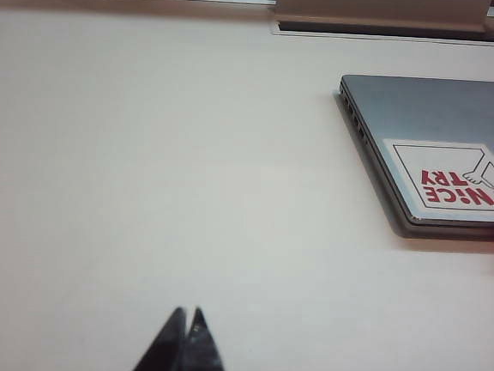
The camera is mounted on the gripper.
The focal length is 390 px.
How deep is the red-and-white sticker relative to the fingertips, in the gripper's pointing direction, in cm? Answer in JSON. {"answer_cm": 20.6}
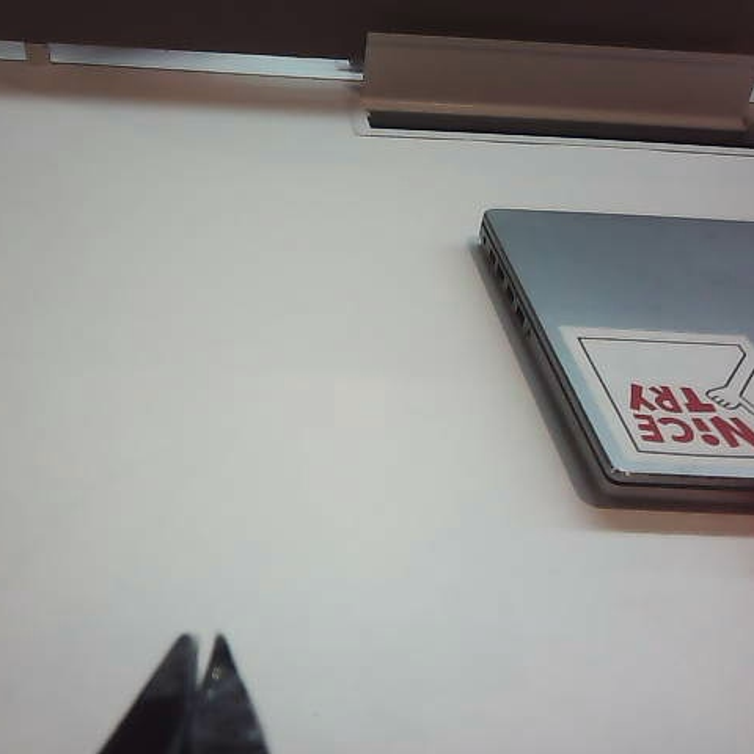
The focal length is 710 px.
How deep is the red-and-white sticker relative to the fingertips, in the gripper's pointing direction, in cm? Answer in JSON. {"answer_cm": 20.6}
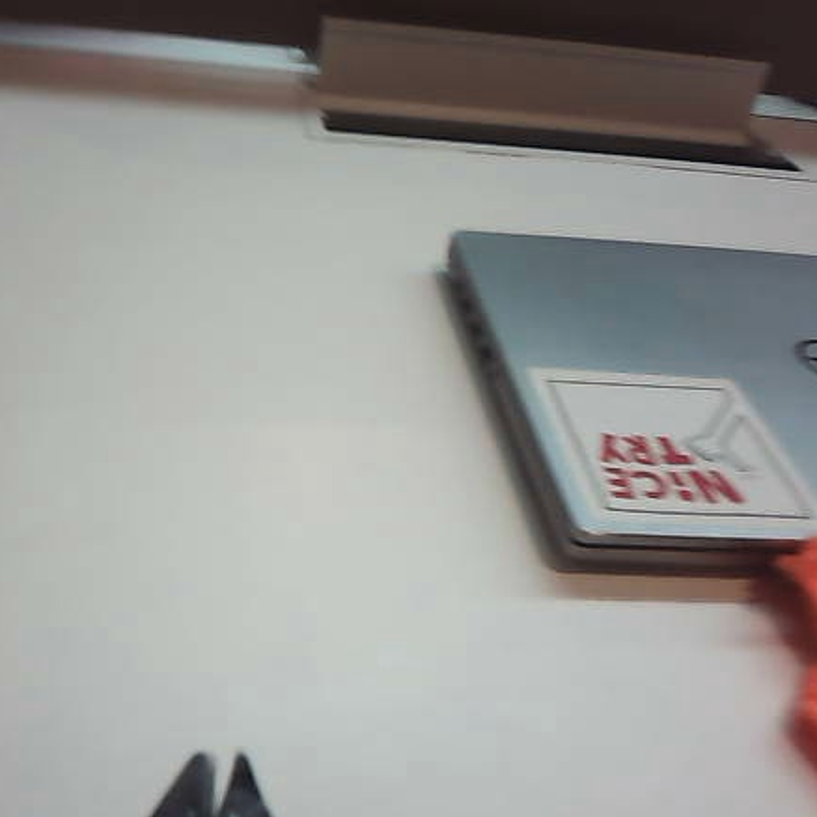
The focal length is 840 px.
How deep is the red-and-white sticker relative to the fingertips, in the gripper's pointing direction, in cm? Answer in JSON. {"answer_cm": 22.3}
